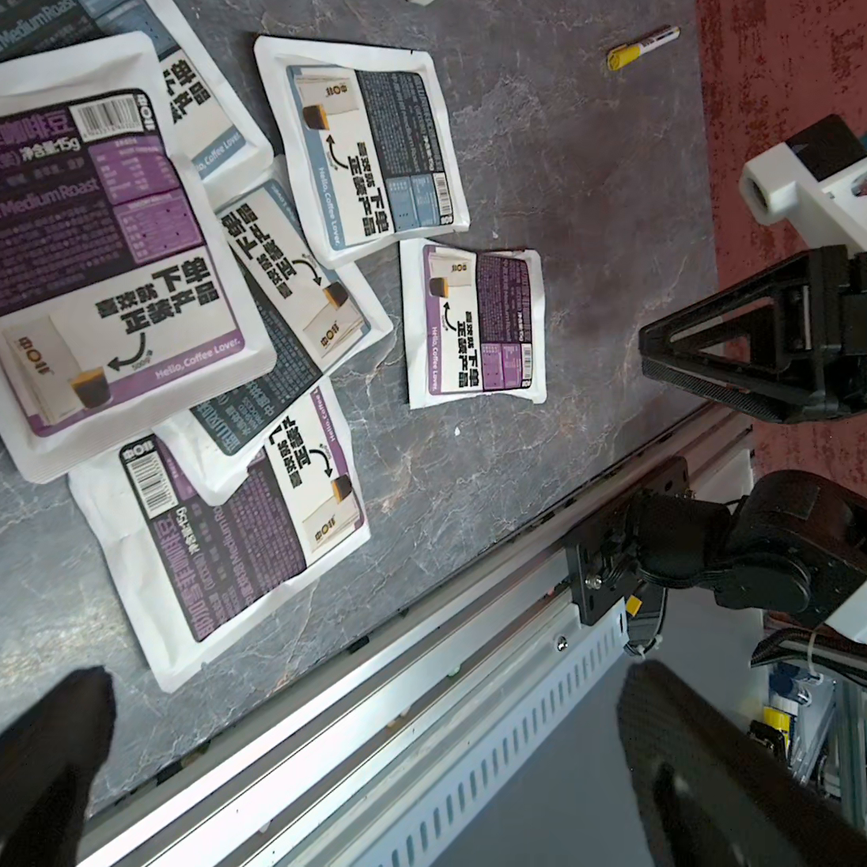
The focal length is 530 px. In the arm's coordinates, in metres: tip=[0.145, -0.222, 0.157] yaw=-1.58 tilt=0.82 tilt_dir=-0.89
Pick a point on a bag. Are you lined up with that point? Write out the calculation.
Bag: at (26, 172)
Where the gripper would land if lowered vertically: (135, 536)
Offset right in the picture ≈ -0.036 m
Offset up in the picture ≈ 0.120 m
Picture right, in the arm's axes = (cos(yaw), sin(yaw)) = (cos(-1.58), sin(-1.58)) = (-0.009, -1.000)
Picture up, in the arm's axes = (-sin(yaw), cos(yaw)) = (1.000, -0.009)
Move = offset right * picture right + offset up * picture up = -0.036 * (-0.009, -1.000) + 0.120 * (1.000, -0.009) = (0.120, 0.035) m
Goal = tip + move = (0.145, -0.222) + (0.120, 0.035) = (0.265, -0.187) m
Distance to move = sqrt(0.120^2 + 0.035^2) = 0.125 m
Lined up (within 0.02 m)? 0.125 >= 0.02, so no
